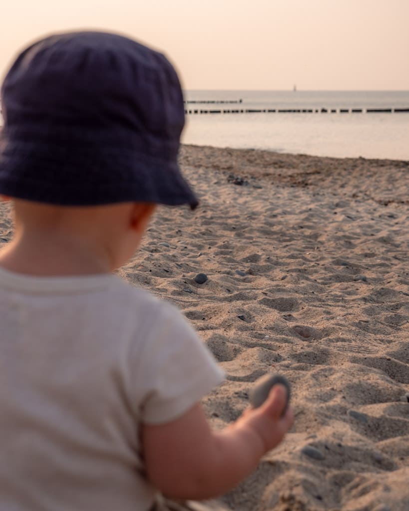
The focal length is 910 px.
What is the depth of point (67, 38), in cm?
70.9
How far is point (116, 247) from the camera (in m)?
0.72
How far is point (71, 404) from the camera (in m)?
0.68
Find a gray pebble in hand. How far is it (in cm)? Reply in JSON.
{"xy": [265, 388], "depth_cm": 82.1}
